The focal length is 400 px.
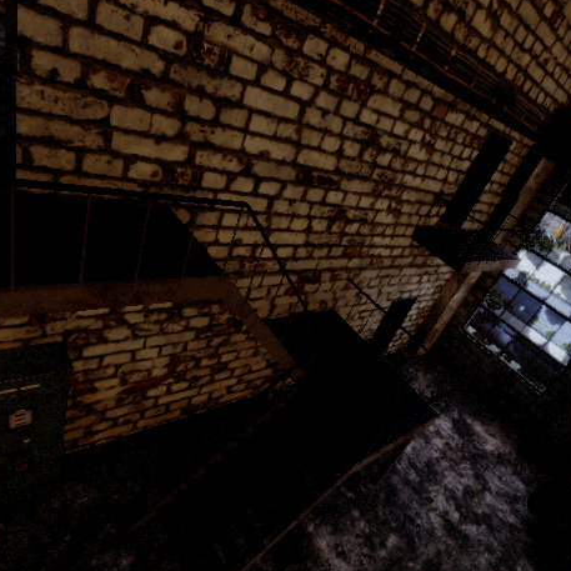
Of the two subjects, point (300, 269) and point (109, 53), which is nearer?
point (109, 53)

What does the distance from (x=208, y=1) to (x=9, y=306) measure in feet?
10.4

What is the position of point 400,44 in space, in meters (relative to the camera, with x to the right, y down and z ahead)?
(1.52, -3.14, 5.25)

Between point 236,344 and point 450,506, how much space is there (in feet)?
18.3

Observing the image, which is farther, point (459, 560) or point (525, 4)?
point (459, 560)

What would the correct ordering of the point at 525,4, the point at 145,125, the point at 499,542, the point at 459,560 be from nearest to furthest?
the point at 145,125, the point at 525,4, the point at 459,560, the point at 499,542

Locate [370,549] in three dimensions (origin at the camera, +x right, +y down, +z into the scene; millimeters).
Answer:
(1466, 4555, 6566)

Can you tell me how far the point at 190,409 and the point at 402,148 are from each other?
6.05 m

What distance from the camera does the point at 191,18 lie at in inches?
155

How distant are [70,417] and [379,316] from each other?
267 inches

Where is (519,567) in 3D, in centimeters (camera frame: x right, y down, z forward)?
(452, 549, 707)

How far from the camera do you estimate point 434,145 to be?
704cm

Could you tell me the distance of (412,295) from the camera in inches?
407

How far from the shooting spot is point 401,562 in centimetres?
650

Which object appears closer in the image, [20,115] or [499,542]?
[20,115]

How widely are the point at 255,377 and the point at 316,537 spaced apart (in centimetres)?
315

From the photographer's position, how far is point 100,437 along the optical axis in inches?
265

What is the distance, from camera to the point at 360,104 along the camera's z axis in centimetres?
559

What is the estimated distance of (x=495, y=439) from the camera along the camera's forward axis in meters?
10.0

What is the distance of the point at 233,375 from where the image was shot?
25.6 feet

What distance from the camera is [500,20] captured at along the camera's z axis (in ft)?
20.1

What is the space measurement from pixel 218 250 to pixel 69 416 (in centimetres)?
324

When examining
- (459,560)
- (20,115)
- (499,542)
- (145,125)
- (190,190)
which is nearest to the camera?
(20,115)
